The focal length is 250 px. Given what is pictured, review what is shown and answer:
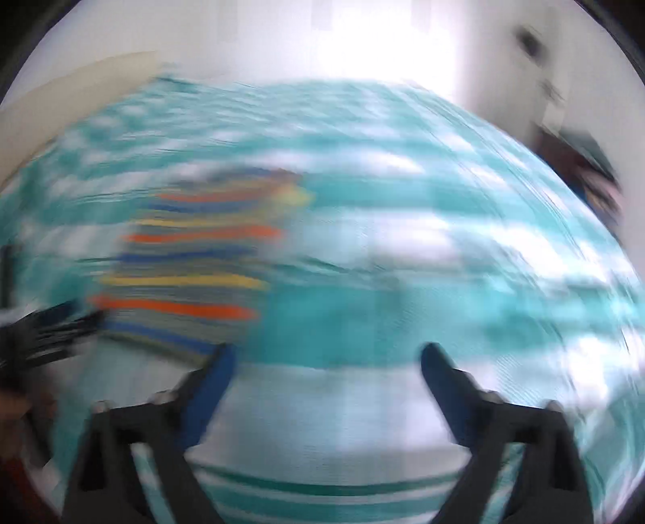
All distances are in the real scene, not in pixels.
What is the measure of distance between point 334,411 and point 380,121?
0.585 meters

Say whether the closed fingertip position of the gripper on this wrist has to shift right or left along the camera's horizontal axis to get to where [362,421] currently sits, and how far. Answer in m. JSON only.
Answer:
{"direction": "right", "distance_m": 0.021}

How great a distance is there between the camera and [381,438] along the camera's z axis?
122 millimetres

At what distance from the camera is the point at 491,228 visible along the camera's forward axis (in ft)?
0.800

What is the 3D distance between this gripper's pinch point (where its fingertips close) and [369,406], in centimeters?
4.8

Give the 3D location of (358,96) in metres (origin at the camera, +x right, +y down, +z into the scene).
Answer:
(0.120, -0.658, 0.728)

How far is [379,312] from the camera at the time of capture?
0.591ft

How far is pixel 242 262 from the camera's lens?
0.215m

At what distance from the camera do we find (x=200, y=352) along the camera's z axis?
0.157 metres

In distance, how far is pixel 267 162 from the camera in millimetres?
356

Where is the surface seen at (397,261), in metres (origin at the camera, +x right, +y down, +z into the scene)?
(0.063, -0.015, 0.214)

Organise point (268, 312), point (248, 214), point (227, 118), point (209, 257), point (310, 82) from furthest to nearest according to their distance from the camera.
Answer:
point (310, 82)
point (227, 118)
point (248, 214)
point (209, 257)
point (268, 312)

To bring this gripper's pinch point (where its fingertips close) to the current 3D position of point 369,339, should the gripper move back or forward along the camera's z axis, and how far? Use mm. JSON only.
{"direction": "forward", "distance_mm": 37}

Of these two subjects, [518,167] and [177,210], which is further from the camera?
[518,167]

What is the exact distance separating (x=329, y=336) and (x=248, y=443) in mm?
89

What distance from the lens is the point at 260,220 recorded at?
0.257m

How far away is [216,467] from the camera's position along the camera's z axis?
4.18 inches

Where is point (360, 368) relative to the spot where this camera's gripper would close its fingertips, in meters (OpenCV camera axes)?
(0.021, 0.021, 0.024)

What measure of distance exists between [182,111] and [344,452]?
1.177 metres

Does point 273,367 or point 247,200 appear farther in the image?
point 247,200

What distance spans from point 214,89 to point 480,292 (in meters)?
1.654

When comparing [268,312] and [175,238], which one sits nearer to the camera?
[268,312]

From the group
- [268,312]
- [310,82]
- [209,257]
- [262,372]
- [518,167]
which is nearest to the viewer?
[262,372]

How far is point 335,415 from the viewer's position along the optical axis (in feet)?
0.435

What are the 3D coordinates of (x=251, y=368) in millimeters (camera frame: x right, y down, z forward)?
(-48, 58, 152)

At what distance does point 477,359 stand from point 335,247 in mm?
153

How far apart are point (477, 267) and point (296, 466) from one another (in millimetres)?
219
